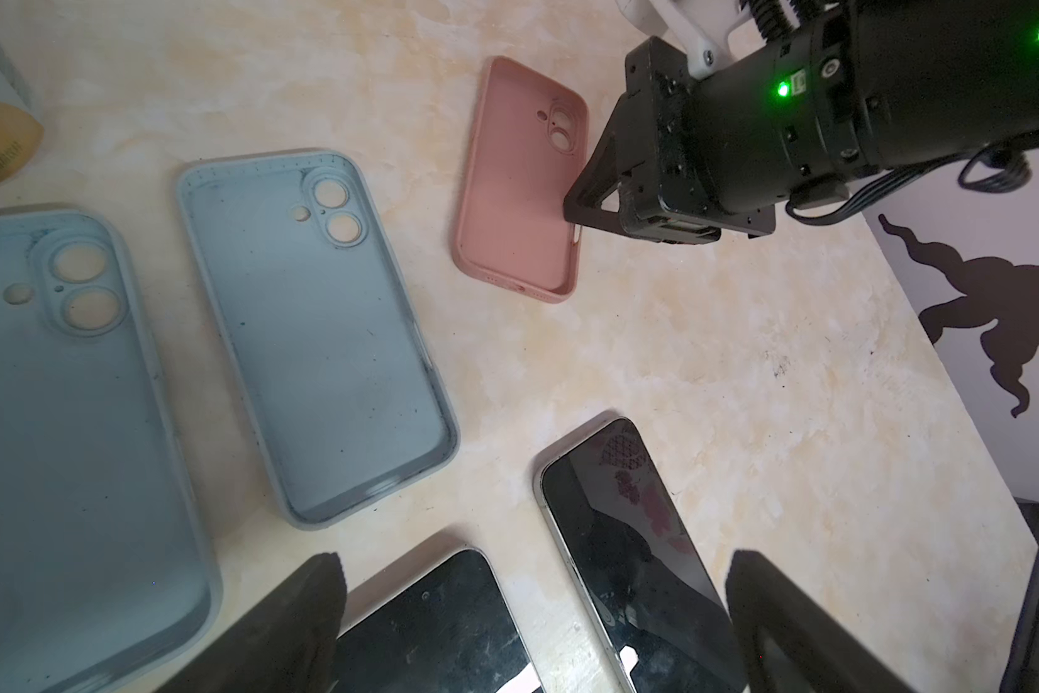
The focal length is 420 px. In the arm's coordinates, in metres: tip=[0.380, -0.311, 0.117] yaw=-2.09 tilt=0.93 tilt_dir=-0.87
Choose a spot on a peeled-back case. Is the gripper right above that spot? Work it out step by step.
Peeled-back case: pixel (344, 398)
Where the gripper would land: (427, 552)
Error right in the image ≈ -0.043 m
Error up in the image ≈ 0.059 m
Image right, in the arm's axes = (cos(yaw), sin(yaw)) = (cos(-2.09), sin(-2.09)) = (-0.496, -0.868)
Image up, in the arm's axes = (-sin(yaw), cos(yaw)) = (0.868, -0.496)
Move = error right × image right + error up × image up = -0.043 × (-0.496, -0.868) + 0.059 × (0.868, -0.496) = (0.073, 0.008) m
New position = tip + move = (0.380, -0.311) + (0.073, 0.008) = (0.453, -0.303) m
Distance to move = √(0.073² + 0.008²) = 0.073 m
Lined up (within 0.02 m)? 0.073 ≥ 0.02, so no
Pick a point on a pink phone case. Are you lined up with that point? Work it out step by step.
Pink phone case: pixel (516, 243)
Where the gripper would land: (427, 552)
Error right in the image ≈ 0.037 m
Error up in the image ≈ 0.153 m
Image right, in the arm's axes = (cos(yaw), sin(yaw)) = (cos(-2.09), sin(-2.09)) = (-0.496, -0.868)
Image up, in the arm's axes = (-sin(yaw), cos(yaw)) = (0.868, -0.496)
Move = error right × image right + error up × image up = 0.037 × (-0.496, -0.868) + 0.153 × (0.868, -0.496) = (0.114, -0.108) m
New position = tip + move = (0.380, -0.311) + (0.114, -0.108) = (0.494, -0.419) m
Distance to move = √(0.114² + (-0.108)²) = 0.157 m
Lined up (within 0.02 m)? 0.157 ≥ 0.02, so no
